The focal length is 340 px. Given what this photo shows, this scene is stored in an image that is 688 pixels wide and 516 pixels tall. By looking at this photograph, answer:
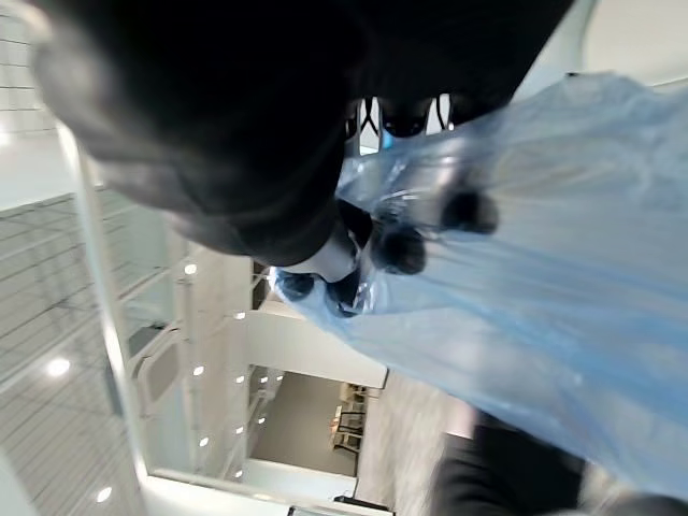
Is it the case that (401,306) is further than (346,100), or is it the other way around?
(401,306)

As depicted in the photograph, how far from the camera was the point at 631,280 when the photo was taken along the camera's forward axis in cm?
11.8

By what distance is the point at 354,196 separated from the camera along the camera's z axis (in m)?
0.118

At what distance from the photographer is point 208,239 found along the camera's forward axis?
0.069m

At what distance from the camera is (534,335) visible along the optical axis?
0.111m

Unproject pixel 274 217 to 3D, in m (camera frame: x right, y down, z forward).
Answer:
(-0.010, -0.011, 0.062)

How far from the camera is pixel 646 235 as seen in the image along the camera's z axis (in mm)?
121

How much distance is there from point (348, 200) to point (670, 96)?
0.137m

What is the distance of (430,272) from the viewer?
0.108 meters

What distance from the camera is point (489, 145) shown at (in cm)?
10.5

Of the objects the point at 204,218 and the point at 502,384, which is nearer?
the point at 204,218

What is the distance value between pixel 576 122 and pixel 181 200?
133 millimetres

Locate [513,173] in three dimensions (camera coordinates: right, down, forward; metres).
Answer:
(0.058, -0.032, 0.108)

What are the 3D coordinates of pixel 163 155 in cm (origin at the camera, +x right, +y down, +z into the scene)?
(-2.4, -1.7, 4.9)

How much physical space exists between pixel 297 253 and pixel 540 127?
0.092 metres

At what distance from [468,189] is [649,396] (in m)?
0.090

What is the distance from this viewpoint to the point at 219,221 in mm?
61

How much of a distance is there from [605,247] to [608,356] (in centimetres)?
3.7

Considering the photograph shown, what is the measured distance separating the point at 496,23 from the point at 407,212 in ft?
0.180

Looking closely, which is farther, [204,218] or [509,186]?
[509,186]

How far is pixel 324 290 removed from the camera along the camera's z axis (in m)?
0.112
